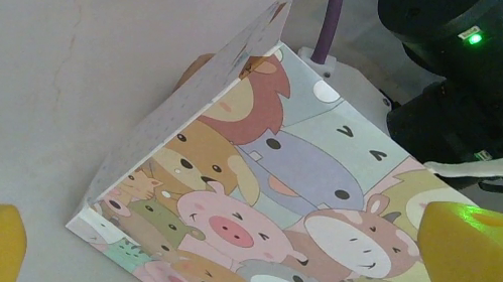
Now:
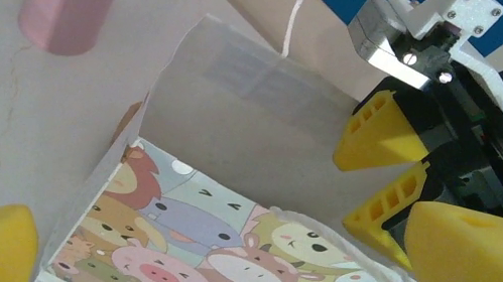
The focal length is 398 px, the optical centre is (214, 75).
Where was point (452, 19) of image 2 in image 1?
moved
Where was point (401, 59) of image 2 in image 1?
out of view
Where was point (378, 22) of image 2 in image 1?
moved
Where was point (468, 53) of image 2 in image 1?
out of view
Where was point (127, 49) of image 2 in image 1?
out of view
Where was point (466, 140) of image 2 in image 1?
out of view
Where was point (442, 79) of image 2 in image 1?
out of view
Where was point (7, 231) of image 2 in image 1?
on the gripper
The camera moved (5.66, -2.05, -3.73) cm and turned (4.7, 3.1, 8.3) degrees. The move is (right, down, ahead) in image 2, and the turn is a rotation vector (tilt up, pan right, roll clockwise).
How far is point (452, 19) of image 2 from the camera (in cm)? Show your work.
Same point in image 1: it moved, so can't triangulate
Depth by eye ≈ 16.5 cm
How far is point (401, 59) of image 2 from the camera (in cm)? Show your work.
Same point in image 1: out of view, so can't triangulate
Depth by eye ≈ 18.3 cm
